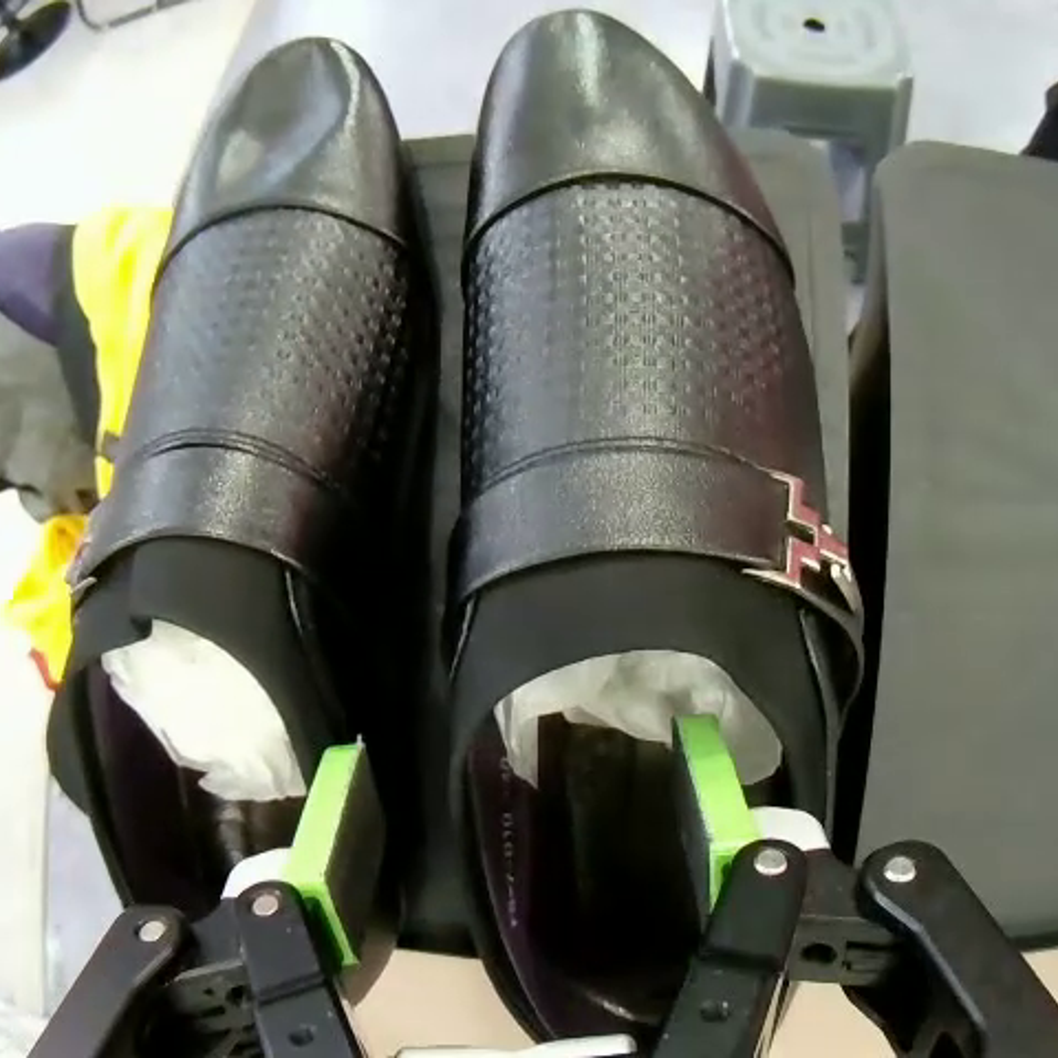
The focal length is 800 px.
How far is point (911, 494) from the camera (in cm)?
20.6
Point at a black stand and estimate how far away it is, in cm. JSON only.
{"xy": [34, 34], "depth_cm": 188.1}
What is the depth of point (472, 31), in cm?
152.8
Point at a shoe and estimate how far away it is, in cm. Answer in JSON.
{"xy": [646, 563], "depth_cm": 12.8}
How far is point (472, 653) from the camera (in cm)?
13.7
